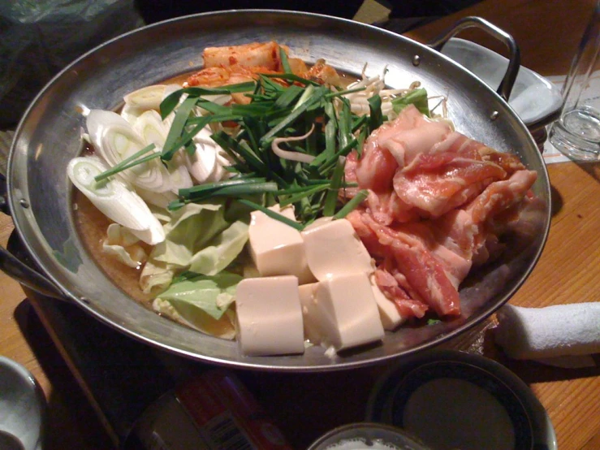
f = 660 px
Question: Give me a length estimate for the white leek piece at 115,200.
(A) 3.3 cm
(B) 7.2 cm
Answer: B

Question: Would you mind estimating how wide the white tofu cube at 269,316 is?
(A) 2.1 cm
(B) 7.7 cm
(C) 1.1 cm
(D) 4.0 cm
Answer: D

Question: width of the tofu cube stack at 308,288?
(A) 8.7 cm
(B) 4.2 cm
(C) 2.0 cm
(D) 1.0 cm
Answer: A

Question: Edge to edge, how wide is the white leek piece at 115,200 (cm)?
Answer: 2.1 cm.

Question: How far does the camera sit from the white ceramic dish at 525,86?
(A) 82.9 cm
(B) 34.9 cm
(C) 22.6 cm
(D) 53.8 cm
Answer: D

Question: How far is the tofu cube stack at 308,288 from me, looking through this camera?
(A) 35.5 cm
(B) 59.5 cm
Answer: A

